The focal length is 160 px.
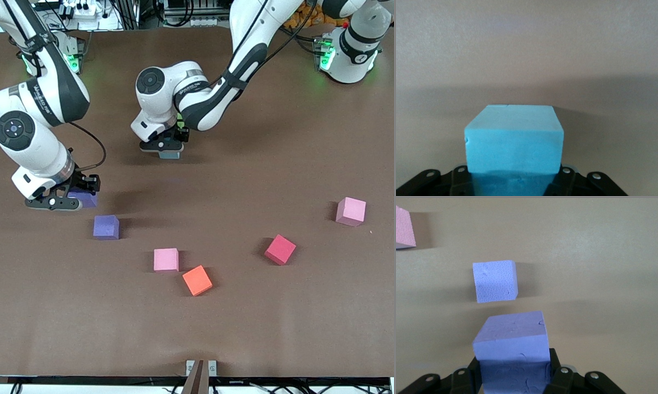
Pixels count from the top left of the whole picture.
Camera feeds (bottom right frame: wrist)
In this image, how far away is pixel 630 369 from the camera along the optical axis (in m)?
0.331

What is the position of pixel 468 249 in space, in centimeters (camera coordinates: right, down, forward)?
(-10.9, -8.7, 29.0)

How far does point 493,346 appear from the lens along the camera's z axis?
0.119 meters

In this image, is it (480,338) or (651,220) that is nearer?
(480,338)

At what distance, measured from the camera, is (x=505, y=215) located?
280 mm

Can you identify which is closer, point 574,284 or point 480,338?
point 480,338

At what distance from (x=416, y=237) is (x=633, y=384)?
1.719 ft

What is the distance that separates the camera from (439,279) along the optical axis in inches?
11.75

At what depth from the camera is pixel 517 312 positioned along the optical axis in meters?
0.310

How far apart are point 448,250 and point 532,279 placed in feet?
0.540

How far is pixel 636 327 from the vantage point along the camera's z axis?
1.036ft

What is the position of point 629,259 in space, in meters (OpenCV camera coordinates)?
(0.191, -0.071, 0.294)

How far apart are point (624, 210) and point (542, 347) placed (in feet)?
0.978

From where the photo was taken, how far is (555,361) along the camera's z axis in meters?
0.127

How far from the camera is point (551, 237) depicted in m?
0.286

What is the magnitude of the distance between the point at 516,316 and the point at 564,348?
0.202 m

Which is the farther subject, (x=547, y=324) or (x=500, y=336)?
(x=547, y=324)
